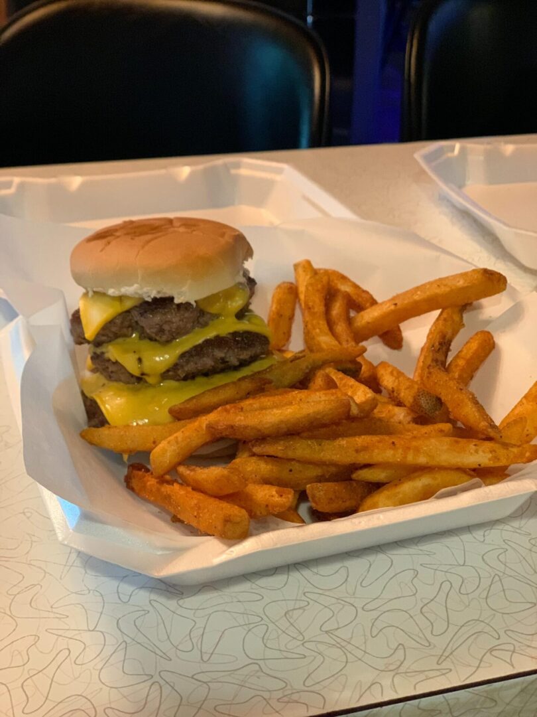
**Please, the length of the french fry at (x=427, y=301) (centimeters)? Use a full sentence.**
Measured end to end, the french fry at (x=427, y=301) is approximately 9 cm.

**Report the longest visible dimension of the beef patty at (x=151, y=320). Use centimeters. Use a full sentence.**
The overall length of the beef patty at (x=151, y=320) works out to 10 cm.

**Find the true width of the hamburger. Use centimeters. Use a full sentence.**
The physical width of the hamburger comes out to 12 cm.

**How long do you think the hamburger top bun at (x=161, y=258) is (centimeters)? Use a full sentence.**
The longest side of the hamburger top bun at (x=161, y=258) is approximately 10 cm.

